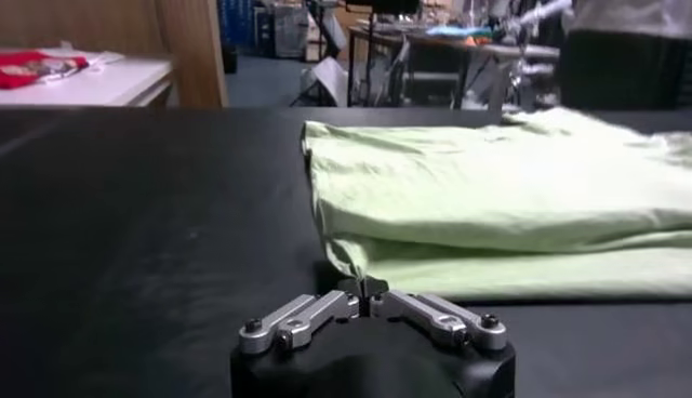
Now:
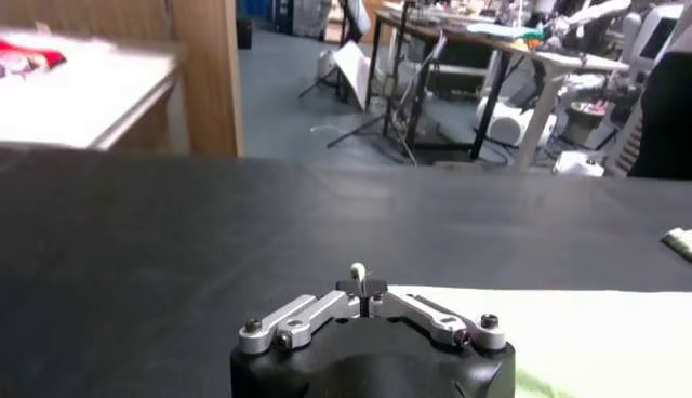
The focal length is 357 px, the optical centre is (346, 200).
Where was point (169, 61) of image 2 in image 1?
[166, 65]
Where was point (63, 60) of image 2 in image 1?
[87, 64]
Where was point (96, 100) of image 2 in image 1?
[117, 86]
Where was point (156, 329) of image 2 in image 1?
[180, 166]
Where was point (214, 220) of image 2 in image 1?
[210, 131]
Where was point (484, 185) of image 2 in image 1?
[397, 114]
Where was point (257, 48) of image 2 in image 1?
[243, 71]
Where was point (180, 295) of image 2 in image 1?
[192, 156]
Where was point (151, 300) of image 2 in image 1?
[176, 157]
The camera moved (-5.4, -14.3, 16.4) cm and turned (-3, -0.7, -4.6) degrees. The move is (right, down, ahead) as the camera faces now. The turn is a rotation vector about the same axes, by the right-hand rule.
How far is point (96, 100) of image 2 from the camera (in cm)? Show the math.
In image 1: (117, 86)
Lens distortion: small
With the camera's turn undone = (117, 86) rotated by (3, 0.7, 4.6) degrees = (129, 48)
Shift in y = 48 - 100 = -52 px
Pixels from centre = 48 - 200 = -152 px
Depth = (focal length × move down - pixels from centre × move ahead) / shift = (357 × (-14.3) - (-152) × 16.4) / (-52) = (-5105.1 - (-2492.8)) / (-52) = -2612.3 / (-52) = 50.2 cm
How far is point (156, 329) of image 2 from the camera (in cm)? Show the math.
In image 1: (180, 166)
Lens distortion: small
With the camera's turn undone = (180, 166) rotated by (3, 0.7, 4.6) degrees = (188, 134)
Shift in y = 134 - 329 = -195 px
Pixels from centre = 134 - 200 = -66 px
Depth = (focal length × move down - pixels from centre × move ahead) / shift = (357 × (-14.3) - (-66) × 16.4) / (-195) = (-5105.1 - (-1082.4)) / (-195) = -4022.7 / (-195) = 20.6 cm
